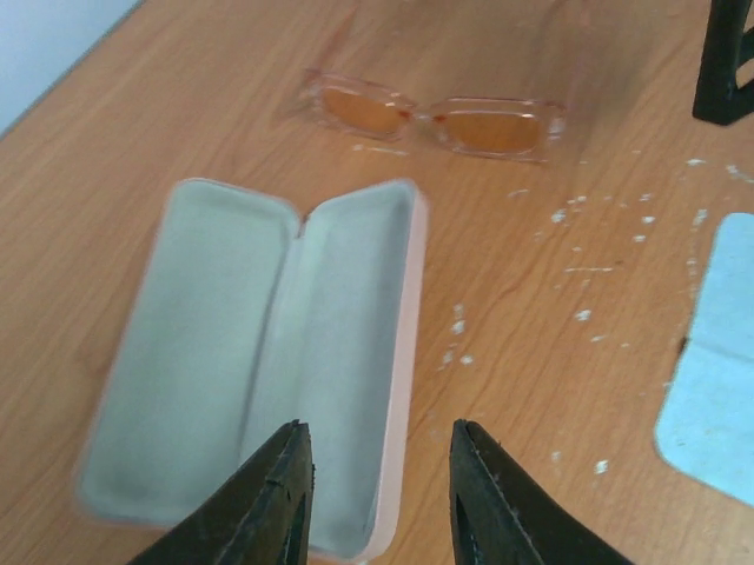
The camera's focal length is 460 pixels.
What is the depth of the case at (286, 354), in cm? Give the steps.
Actual span ≈ 13.1 cm
Edge pixels: (128, 326), (411, 377)
Apparent span = √((411 − 128)² + (377 − 326)²) = 288 px
Distance = focal length × actual span ÷ apparent span = 460 × 13.1 ÷ 288 = 20.9 cm
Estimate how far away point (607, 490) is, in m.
0.19
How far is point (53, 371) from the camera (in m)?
0.25
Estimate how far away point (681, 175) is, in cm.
24.2
